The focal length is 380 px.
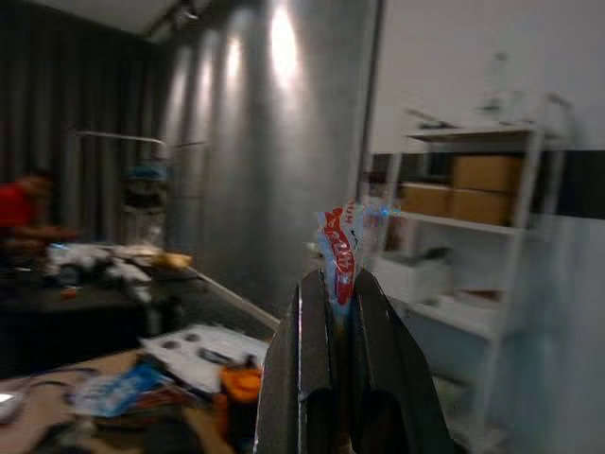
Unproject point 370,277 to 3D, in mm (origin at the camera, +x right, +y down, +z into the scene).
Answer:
(15, 13, 86)

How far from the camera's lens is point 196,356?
746 mm

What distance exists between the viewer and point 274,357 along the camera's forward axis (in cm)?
7.5

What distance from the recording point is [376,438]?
0.222 ft

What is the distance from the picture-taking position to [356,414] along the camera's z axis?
0.070 meters

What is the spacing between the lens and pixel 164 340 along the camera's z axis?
2.572 ft

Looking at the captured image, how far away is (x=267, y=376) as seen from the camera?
0.072 metres

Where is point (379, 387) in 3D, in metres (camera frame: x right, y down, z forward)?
(0.013, 0.028, 0.065)

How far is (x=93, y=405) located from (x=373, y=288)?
0.623m

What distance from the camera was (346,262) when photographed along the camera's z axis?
0.292 feet

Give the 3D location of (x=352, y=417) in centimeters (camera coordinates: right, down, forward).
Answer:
(1.0, 3.8, 7.4)

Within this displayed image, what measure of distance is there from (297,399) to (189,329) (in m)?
0.858

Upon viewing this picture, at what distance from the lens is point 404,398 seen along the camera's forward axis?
2.53 inches

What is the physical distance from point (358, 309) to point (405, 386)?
18 millimetres

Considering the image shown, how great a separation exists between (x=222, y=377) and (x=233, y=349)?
0.243m

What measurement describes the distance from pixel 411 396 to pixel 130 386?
0.662 meters

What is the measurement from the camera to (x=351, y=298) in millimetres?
84
